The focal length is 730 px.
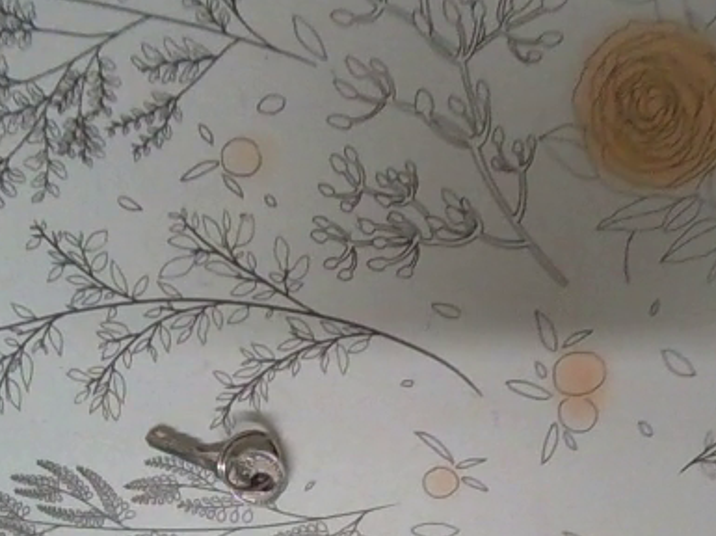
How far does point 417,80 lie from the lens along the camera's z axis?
0.561 feet

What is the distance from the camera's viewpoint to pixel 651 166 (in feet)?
0.550

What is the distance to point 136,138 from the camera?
175 millimetres

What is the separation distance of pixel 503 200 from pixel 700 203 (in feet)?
0.155

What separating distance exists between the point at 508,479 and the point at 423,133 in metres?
0.085

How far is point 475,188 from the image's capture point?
17.1 cm

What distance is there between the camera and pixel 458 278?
171 mm

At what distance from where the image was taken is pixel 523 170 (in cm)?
17.0

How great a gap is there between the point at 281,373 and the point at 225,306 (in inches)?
0.80

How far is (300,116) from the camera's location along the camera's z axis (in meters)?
0.173

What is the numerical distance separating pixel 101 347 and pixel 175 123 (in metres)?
0.055

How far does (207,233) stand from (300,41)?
0.160ft

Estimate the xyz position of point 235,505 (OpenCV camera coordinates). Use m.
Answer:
(-0.030, 0.057, 0.175)

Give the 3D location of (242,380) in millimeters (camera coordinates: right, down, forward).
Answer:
(-27, 27, 175)

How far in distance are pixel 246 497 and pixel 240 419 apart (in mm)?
19

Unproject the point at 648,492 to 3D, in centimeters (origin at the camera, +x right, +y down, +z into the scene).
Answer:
(7.1, 5.5, 16.9)

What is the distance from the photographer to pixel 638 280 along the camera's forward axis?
16.8cm

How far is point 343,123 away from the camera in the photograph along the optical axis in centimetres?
17.2
